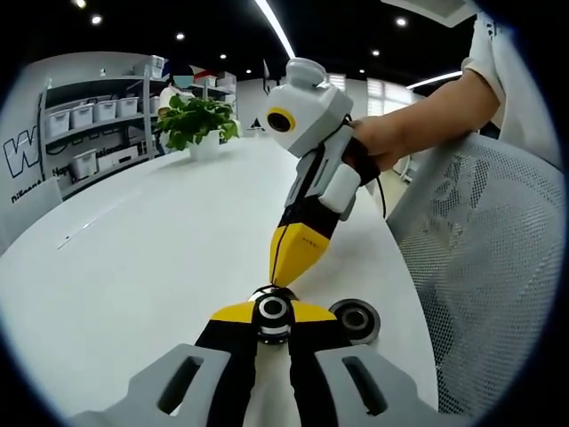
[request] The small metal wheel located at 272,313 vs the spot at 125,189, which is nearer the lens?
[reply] It's the small metal wheel located at 272,313.
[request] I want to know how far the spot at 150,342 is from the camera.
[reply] It's 0.096 m away.
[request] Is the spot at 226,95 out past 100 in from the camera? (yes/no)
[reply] yes
